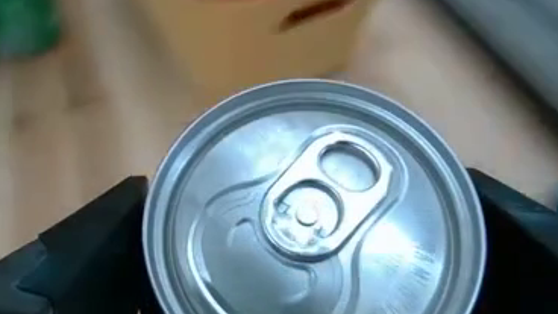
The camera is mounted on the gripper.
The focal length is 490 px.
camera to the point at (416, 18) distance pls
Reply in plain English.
The camera is separated from the point at (416, 18) by 0.479 m.
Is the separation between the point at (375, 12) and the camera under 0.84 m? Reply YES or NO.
YES
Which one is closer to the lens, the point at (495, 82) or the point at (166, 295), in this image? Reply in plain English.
Between the point at (166, 295) and the point at (495, 82), the nearer to the camera turns out to be the point at (166, 295).
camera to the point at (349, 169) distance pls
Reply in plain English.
From the look of it, the point at (349, 169) is 0.087 m from the camera.
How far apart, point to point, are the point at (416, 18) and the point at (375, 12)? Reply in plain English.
distance from the point at (416, 18) to the point at (375, 12) is roughly 0.039 m
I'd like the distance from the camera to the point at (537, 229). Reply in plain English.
From the look of it, the point at (537, 229) is 0.081 m from the camera.
